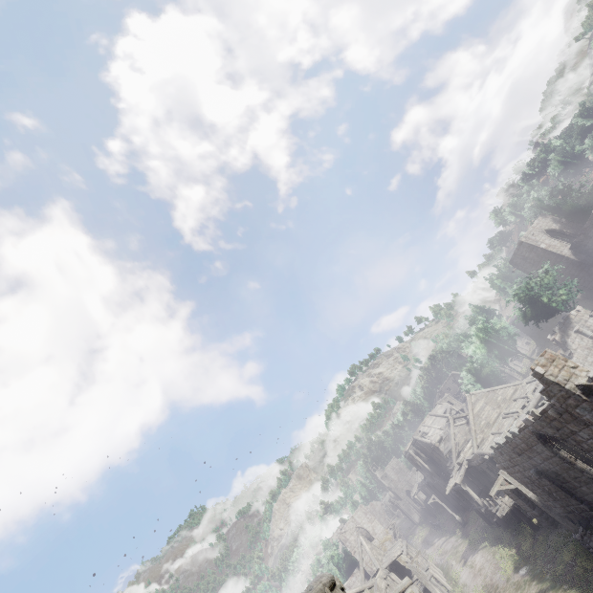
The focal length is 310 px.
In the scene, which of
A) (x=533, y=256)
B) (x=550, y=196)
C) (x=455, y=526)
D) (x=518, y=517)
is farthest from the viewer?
(x=455, y=526)

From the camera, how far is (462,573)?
3039 cm

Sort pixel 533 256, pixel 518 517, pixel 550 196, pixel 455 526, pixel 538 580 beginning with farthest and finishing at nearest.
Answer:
pixel 455 526 → pixel 550 196 → pixel 533 256 → pixel 518 517 → pixel 538 580

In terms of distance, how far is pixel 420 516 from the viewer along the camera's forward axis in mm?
67271

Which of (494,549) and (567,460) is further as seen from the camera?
(494,549)

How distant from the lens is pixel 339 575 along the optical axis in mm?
51202

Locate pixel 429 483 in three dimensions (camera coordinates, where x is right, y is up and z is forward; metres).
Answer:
(22.19, -31.04, 51.35)

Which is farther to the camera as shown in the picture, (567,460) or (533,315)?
(533,315)

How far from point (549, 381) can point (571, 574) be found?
39.2ft

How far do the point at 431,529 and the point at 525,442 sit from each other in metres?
52.7

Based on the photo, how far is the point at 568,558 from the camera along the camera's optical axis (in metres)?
16.5

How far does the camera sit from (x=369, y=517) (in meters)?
49.2

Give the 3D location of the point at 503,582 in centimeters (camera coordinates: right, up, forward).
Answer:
(1428, -1967, 2141)

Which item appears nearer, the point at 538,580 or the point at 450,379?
the point at 538,580

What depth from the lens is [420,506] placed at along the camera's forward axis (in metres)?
69.0

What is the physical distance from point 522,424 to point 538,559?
1089 cm

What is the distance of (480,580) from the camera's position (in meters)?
25.2

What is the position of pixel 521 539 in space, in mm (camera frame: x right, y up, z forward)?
(17097, -18457, 23552)

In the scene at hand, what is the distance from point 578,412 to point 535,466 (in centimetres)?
769

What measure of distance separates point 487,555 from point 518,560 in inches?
305

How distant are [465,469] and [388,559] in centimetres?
1172

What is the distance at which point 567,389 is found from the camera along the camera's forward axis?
1200cm

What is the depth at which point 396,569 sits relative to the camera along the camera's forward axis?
32.9m
